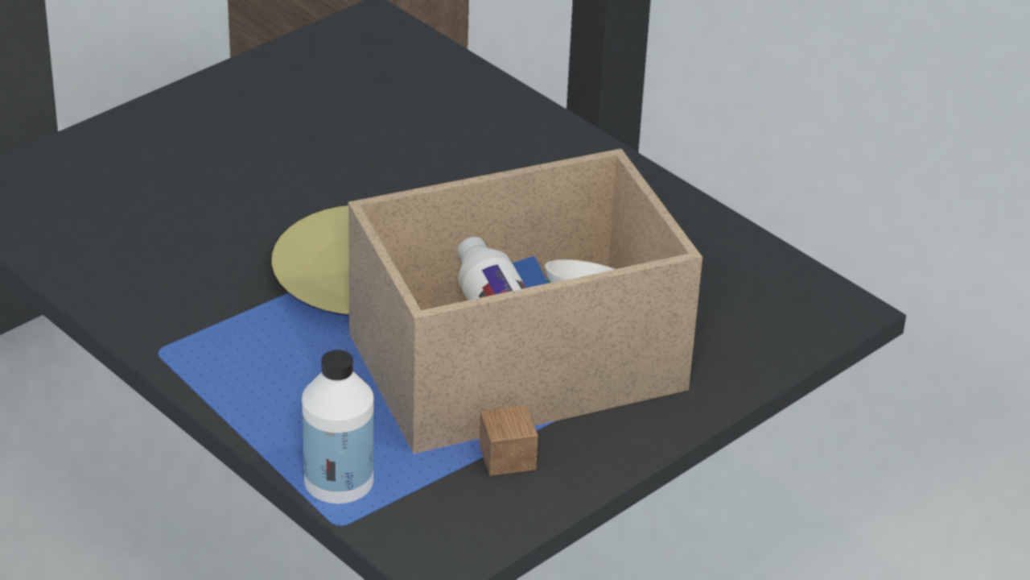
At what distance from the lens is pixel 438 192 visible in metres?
2.418

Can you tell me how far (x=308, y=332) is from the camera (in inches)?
98.36

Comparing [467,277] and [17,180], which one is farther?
[17,180]

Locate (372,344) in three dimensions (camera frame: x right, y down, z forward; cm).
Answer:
(-14.4, 5.5, 241.5)

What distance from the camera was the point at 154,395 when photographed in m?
2.428

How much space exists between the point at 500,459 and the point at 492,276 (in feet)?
0.596

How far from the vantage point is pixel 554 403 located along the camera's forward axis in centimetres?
238.4

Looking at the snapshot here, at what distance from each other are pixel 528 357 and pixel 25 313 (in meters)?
1.723

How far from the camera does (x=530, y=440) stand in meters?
2.312

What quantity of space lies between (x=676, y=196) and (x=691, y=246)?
36.8 centimetres

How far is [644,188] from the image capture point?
2431 mm

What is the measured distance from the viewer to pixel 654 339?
2384mm

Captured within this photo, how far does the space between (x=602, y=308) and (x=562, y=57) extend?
7.513 feet

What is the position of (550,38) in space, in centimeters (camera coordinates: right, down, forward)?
(6.8, -48.9, 462.9)

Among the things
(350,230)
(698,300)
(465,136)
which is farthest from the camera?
(465,136)

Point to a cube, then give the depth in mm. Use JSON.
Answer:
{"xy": [508, 440], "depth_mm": 2305}

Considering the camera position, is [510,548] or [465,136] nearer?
[510,548]

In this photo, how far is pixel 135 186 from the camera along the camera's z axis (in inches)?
106.21
